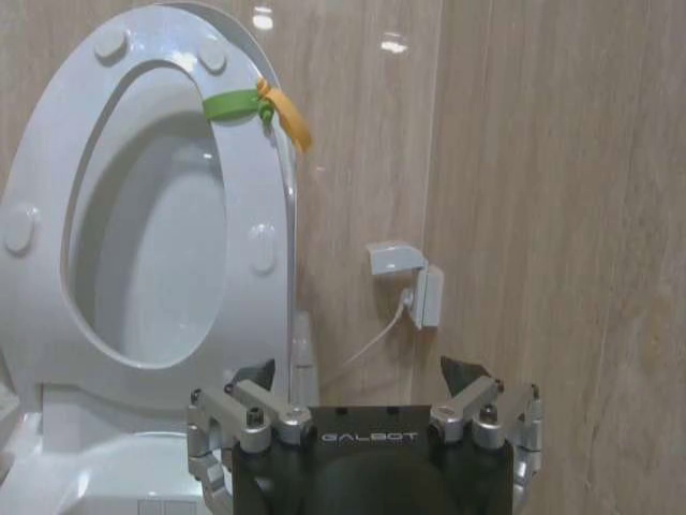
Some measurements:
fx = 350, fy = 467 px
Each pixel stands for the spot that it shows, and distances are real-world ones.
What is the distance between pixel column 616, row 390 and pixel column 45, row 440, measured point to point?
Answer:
About 712 millimeters.
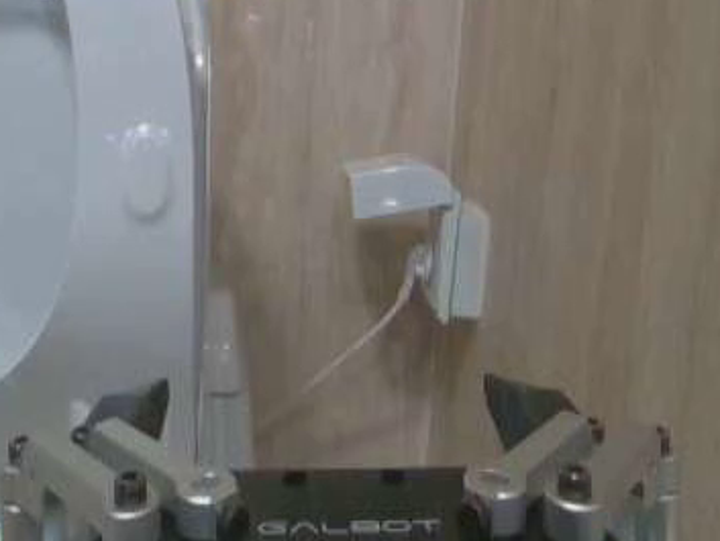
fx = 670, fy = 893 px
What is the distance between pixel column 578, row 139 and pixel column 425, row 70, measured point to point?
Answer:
About 314 millimeters.
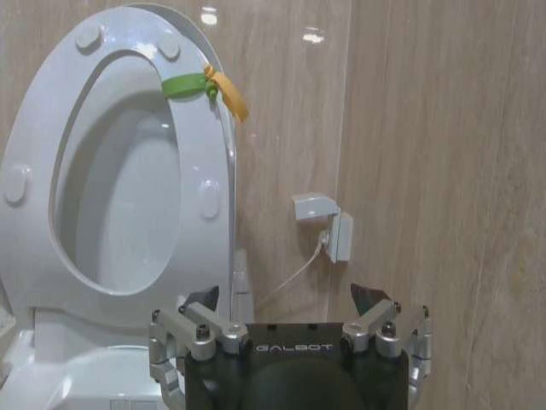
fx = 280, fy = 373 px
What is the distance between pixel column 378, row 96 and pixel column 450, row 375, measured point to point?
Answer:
About 438 millimeters.
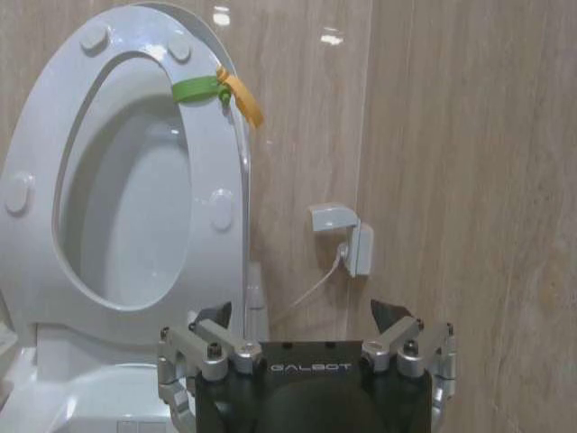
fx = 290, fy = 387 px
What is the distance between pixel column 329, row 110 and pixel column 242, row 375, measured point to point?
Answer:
About 770 millimeters.
